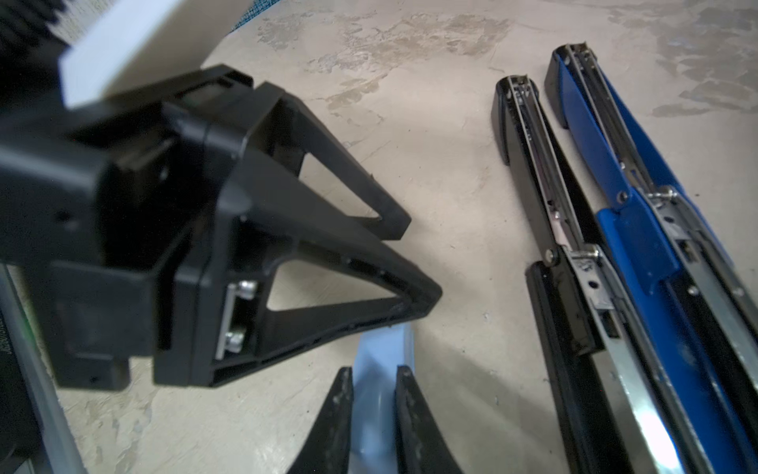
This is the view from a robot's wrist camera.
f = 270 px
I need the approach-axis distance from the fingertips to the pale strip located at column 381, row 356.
12 mm
